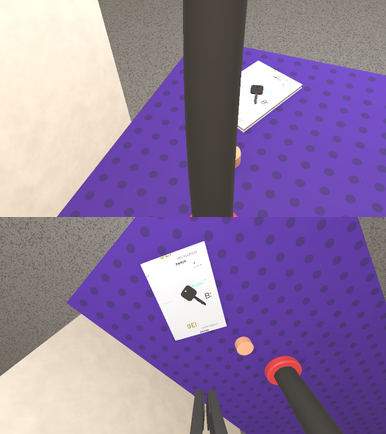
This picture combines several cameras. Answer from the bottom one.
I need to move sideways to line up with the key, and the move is 0.5 inches left.
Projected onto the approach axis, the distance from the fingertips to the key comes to 9.4 inches.
